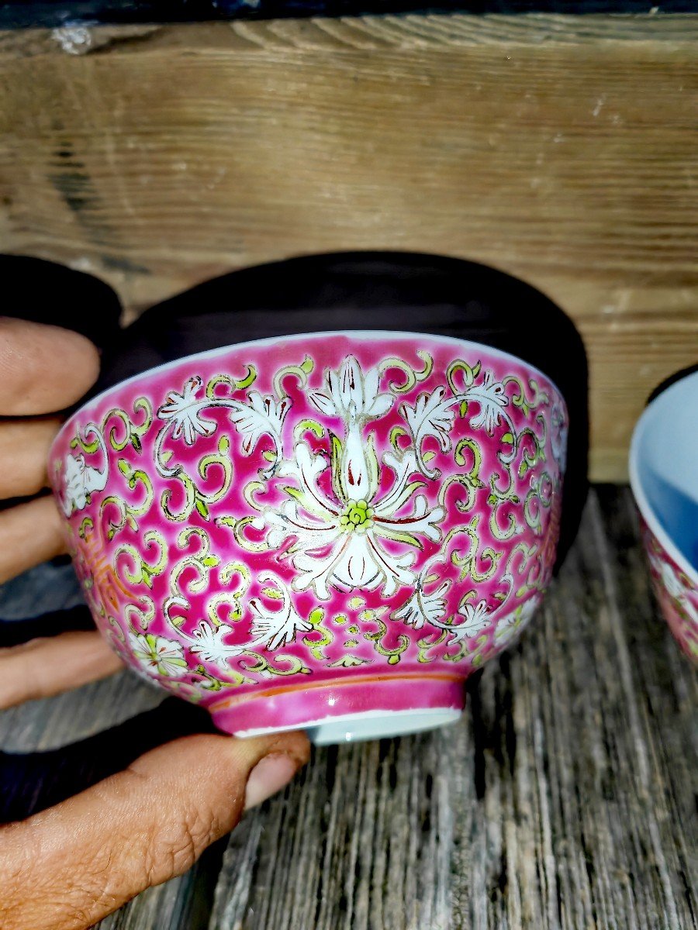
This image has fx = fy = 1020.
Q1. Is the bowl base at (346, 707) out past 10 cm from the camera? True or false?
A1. True

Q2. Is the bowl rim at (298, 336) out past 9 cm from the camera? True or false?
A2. True

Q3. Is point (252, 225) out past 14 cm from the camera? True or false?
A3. True

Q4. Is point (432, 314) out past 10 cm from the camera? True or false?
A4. True

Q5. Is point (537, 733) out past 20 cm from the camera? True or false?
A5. True

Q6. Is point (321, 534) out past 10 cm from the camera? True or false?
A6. True

